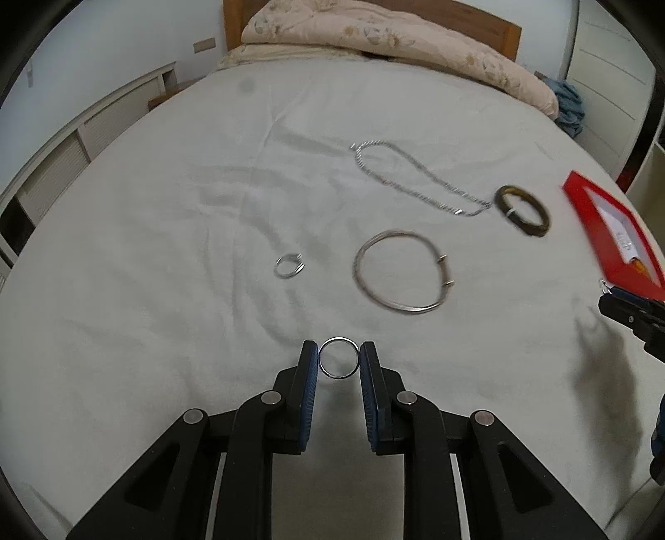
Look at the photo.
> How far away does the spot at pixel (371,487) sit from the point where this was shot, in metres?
It's about 0.099 metres away.
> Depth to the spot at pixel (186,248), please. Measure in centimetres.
Roughly 18.2 centimetres.
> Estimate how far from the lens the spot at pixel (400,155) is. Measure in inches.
The camera is 10.4 inches from the spot at pixel (400,155).
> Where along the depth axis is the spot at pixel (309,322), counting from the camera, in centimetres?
The depth is 15.1 centimetres.
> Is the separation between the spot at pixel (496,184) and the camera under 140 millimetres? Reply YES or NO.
NO
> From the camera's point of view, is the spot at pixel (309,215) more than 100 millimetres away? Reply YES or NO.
YES
